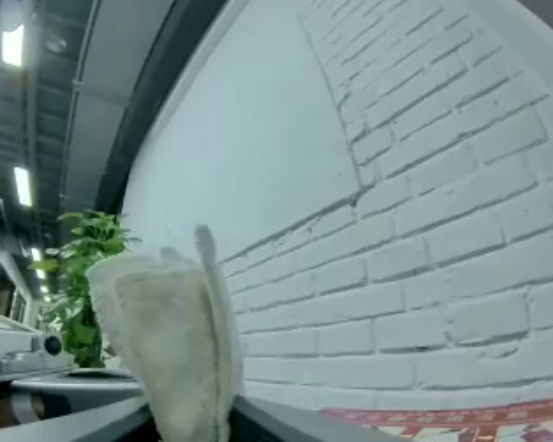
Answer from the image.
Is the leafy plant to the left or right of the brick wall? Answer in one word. Left
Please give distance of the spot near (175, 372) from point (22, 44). 2.97 m.
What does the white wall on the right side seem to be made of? It seems to be made of bricks painted white.
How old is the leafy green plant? The photo doesn't show how old the plant is, so I can't tell.
